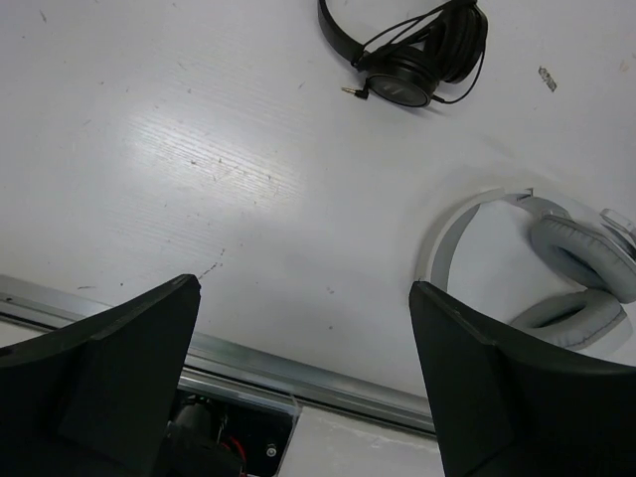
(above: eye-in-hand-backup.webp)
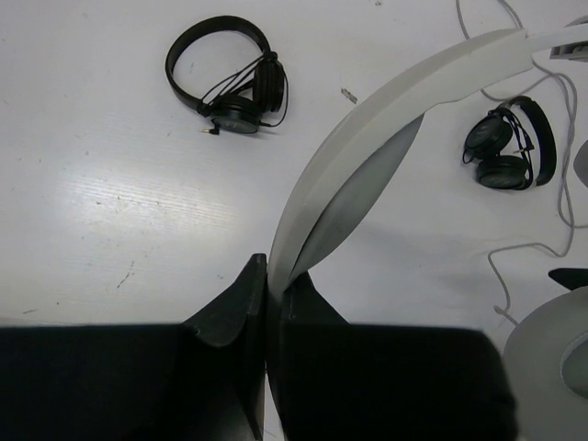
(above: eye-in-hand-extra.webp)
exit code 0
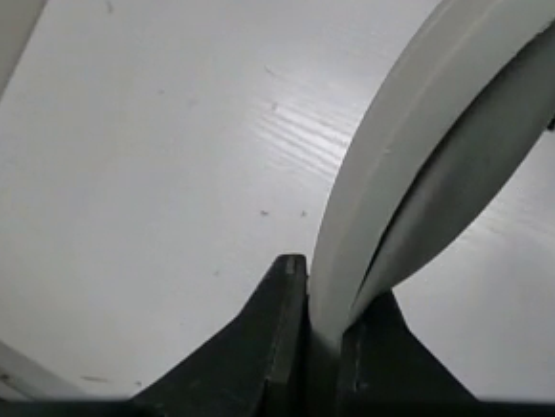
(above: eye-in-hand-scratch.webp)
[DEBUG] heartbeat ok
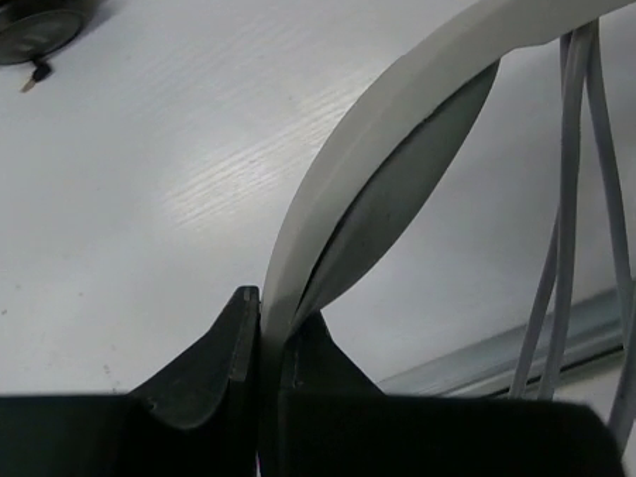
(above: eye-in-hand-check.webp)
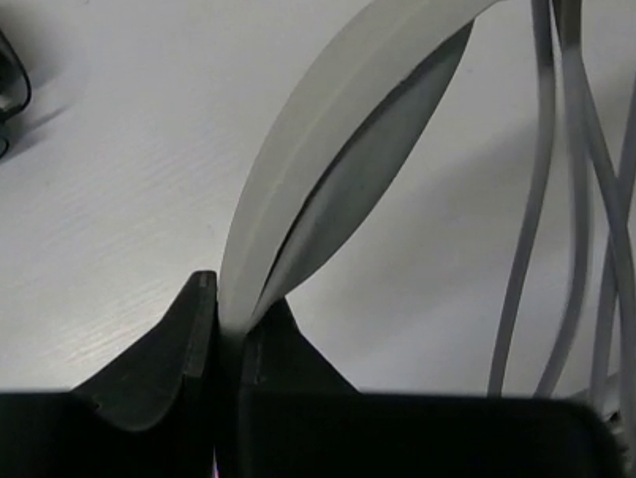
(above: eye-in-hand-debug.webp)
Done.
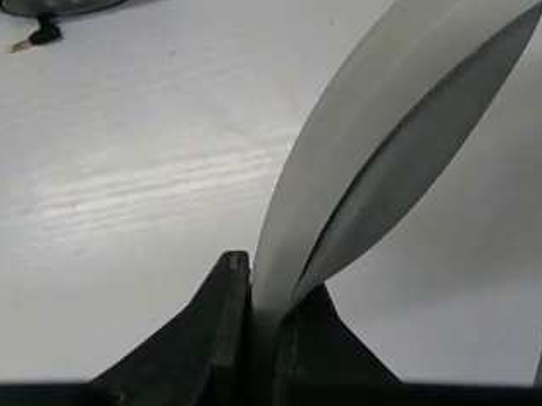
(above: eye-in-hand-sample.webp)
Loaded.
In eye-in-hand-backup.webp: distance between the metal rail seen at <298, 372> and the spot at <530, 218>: 12.3 in.
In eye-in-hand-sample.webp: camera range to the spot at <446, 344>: 12.7 in.
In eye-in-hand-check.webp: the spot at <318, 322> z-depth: 4.5 in.
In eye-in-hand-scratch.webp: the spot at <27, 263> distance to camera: 21.2 in.
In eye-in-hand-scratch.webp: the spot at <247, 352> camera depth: 3.8 in.
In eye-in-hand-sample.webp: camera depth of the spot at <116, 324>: 13.4 in.
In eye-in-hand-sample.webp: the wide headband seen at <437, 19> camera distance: 3.5 in.
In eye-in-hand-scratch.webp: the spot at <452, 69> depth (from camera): 3.5 in.
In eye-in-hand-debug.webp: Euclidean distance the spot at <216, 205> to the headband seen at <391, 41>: 11.8 in.
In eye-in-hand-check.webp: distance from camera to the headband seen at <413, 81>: 3.5 in.
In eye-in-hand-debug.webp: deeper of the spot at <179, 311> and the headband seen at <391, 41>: The spot at <179, 311>.
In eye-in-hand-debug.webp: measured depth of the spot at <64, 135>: 15.3 in.
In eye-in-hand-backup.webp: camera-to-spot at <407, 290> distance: 16.8 in.
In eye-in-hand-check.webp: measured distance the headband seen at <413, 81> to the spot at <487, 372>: 11.7 in.
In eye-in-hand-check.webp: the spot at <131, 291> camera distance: 15.2 in.
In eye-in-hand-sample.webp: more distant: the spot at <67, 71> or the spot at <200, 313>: The spot at <67, 71>.
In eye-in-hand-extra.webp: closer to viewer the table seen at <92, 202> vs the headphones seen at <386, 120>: The headphones.
